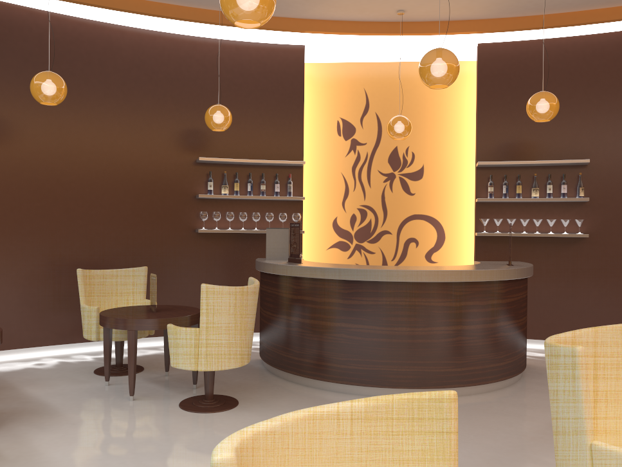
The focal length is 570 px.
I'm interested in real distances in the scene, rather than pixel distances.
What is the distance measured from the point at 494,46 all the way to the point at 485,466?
541 cm

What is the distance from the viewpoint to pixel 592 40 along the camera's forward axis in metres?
6.83

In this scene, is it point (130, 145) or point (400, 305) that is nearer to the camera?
point (400, 305)

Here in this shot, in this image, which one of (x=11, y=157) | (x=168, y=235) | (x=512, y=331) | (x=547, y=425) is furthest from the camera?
(x=168, y=235)

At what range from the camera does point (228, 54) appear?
23.5 ft

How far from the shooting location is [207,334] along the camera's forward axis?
14.0ft

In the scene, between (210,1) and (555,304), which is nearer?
(210,1)

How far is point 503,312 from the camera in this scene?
16.8 ft

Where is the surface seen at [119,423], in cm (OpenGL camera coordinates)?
(-139, -138, -415)

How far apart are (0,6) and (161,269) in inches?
131

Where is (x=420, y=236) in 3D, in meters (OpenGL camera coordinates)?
(1.54, -0.04, -8.02)

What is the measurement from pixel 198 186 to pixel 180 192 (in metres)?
0.24

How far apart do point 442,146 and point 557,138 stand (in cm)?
156

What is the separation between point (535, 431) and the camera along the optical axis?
4106mm

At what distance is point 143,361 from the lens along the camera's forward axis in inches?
238

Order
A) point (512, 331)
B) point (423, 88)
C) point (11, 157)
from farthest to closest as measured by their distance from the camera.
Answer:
point (423, 88) → point (11, 157) → point (512, 331)

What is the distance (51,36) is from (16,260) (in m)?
2.50

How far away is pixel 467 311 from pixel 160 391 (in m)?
2.76

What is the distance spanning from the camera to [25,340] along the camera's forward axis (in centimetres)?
618

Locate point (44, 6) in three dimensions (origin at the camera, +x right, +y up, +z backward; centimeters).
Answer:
(-297, 253, -634)

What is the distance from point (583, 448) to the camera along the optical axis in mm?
2096

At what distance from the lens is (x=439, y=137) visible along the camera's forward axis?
7995 mm

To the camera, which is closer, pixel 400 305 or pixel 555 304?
pixel 400 305
